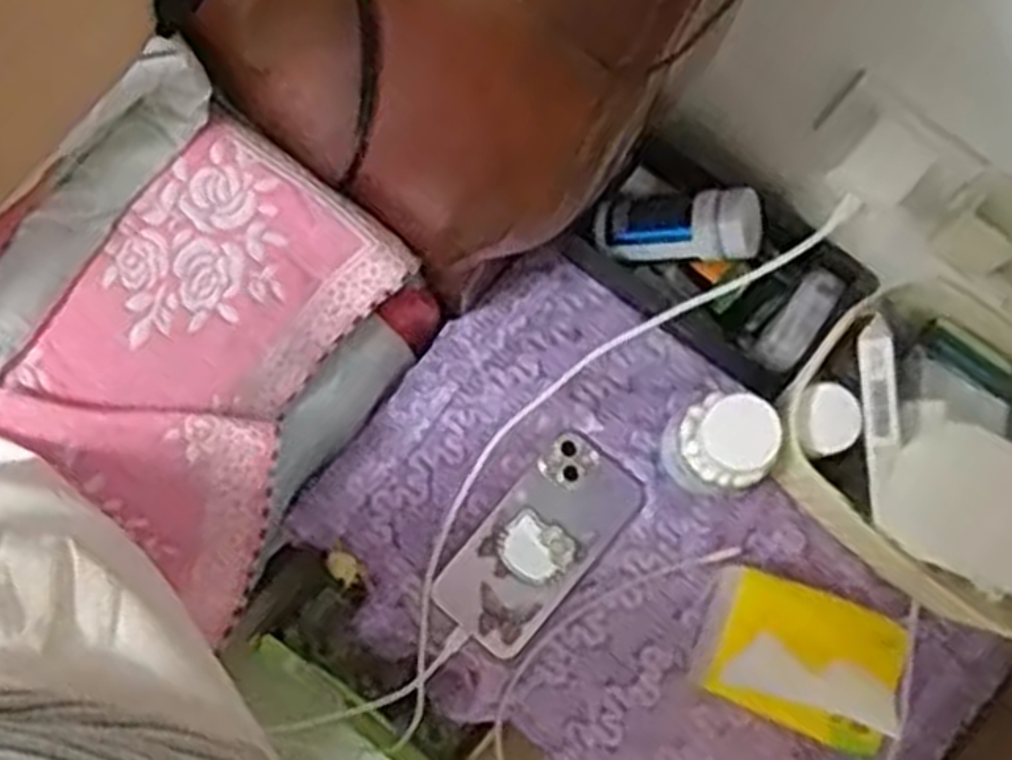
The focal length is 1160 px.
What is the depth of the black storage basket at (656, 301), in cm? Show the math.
Edge pixels: (569, 231), (781, 387)
True size across the view ≈ 19.3 cm
Size in pixels = sqrt((781 - 569)^2 + (387 - 231)^2) = 263 px
Depth = focal length * true size / size in pixels = 1160 * 19.3 / 263 = 85.1 cm
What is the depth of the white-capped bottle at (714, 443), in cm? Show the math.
Edge pixels: (660, 443), (782, 443)
True size across the view ≈ 8.3 cm
Size in pixels = 782 - 660 = 122 px
Depth = focal length * true size / size in pixels = 1160 * 8.3 / 122 = 78.9 cm
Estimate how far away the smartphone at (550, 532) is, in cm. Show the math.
Edge pixels: (611, 457), (463, 631)
True size across the view ≈ 16.5 cm
Size in pixels = sqrt((611 - 463)^2 + (631 - 457)^2) = 228 px
Depth = focal length * true size / size in pixels = 1160 * 16.5 / 228 = 83.9 cm
